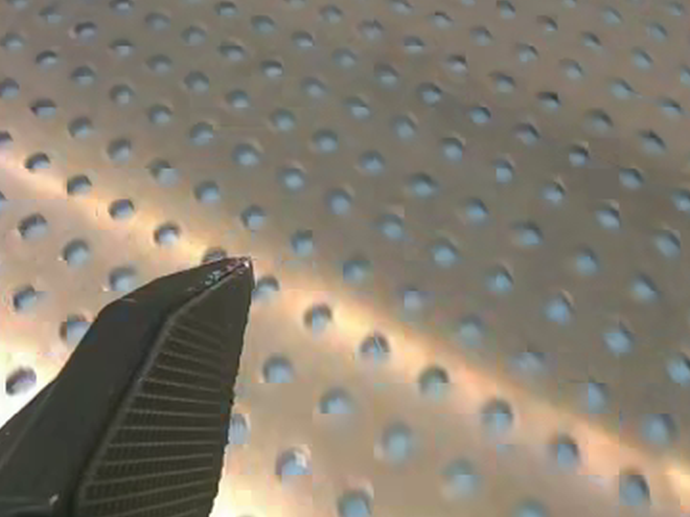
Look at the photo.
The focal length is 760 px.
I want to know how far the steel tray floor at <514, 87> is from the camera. about 244 millimeters
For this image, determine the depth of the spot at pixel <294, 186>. about 220 millimeters
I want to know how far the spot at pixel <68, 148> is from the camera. about 230 millimeters
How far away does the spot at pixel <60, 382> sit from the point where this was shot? about 72 millimeters
